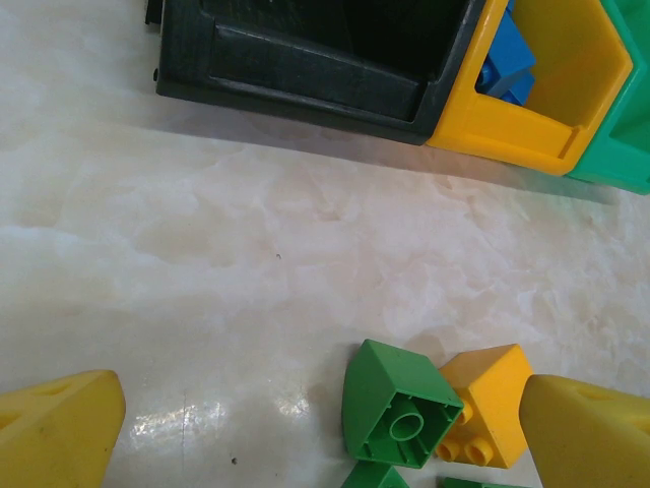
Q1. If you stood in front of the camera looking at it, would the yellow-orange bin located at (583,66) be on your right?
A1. no

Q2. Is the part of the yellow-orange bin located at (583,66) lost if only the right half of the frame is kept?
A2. no

